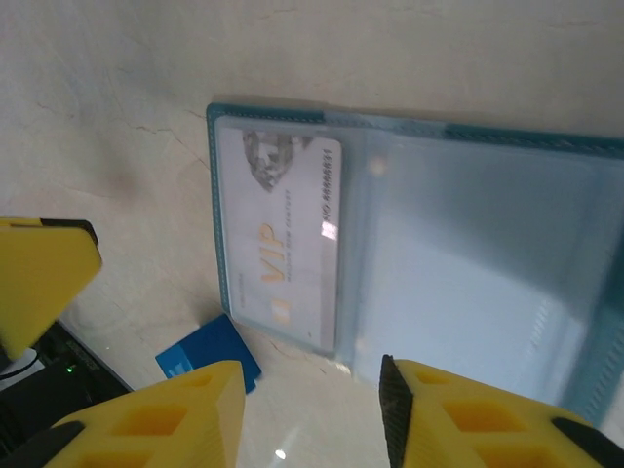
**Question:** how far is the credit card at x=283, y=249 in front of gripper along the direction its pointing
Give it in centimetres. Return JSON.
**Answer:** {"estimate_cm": 6.7}

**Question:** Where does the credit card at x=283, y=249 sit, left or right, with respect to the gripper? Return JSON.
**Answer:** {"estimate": "left"}

